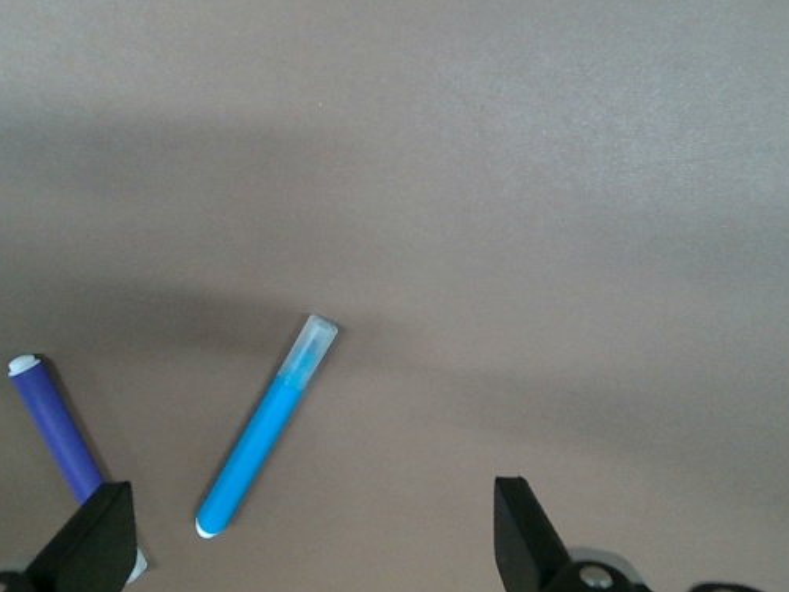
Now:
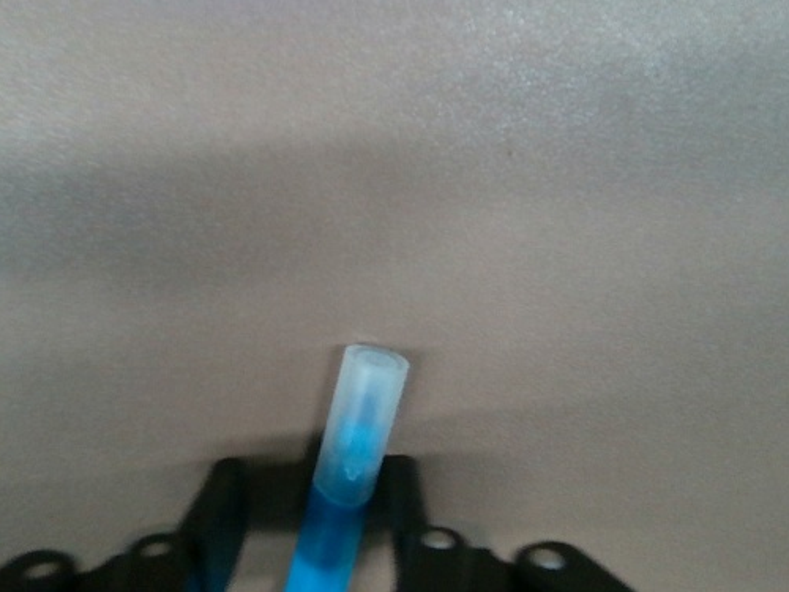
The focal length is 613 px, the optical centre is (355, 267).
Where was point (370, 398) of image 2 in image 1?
[315, 341]
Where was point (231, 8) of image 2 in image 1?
[301, 147]
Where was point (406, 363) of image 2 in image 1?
[336, 330]
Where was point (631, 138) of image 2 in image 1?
[468, 255]
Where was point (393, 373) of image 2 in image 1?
[329, 332]
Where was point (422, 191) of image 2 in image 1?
[365, 252]
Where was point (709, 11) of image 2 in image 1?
[516, 209]
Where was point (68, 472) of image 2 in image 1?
[157, 338]
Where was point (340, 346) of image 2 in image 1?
[306, 314]
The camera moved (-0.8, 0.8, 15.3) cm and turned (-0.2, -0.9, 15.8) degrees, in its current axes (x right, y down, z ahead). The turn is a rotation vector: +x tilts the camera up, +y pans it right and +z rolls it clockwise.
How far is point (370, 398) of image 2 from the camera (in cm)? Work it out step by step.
Same point in image 1: (315, 341)
Lens distortion: small
Without the rotation = (315, 341) rotated by (0.2, 0.9, -15.8) degrees = (346, 346)
Disparity in y = 346 - 398 = -52 px
Pixels from centre = 346 - 267 = 79 px
Depth = (focal length * move down - pixels from centre * move ahead) / disparity = (613 * 0.8 - 79 * 15.3) / (-52) = (490.4 - 1208.7) / (-52) = -718.3 / (-52) = 13.8 cm
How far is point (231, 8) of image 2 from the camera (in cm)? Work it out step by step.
Same point in image 1: (301, 147)
Lens distortion: small
Without the rotation = (301, 147) rotated by (0.2, 0.9, -15.8) degrees = (280, 163)
Disparity in y = 163 - 8 = 155 px
Pixels from centre = 163 - 267 = -104 px
Depth = (focal length * move down - pixels from centre * move ahead) / disparity = (613 * 0.8 - (-104) * 15.3) / 155 = (490.4 - (-1591.2)) / 155 = 2081.6 / 155 = 13.4 cm
